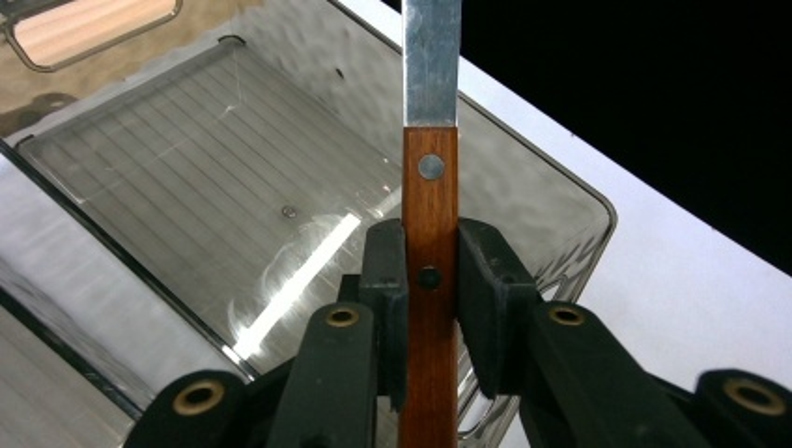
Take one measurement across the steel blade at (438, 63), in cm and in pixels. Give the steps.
Actual size ≈ 1.1 cm
Endpoints: (404, 63), (458, 63)
Size in the image = 458 - 404 = 54 px
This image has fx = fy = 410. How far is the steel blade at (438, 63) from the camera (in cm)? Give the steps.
Distance from the camera = focal length × actual size / size in the image = 410 × 1.1 / 54 = 8.4 cm
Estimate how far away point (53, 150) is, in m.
0.214
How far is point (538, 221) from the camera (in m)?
0.219
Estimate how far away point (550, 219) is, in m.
0.213
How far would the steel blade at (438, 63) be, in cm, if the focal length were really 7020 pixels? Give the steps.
Distance from the camera = focal length × actual size / size in the image = 7020 × 1.1 / 54 = 143.0 cm
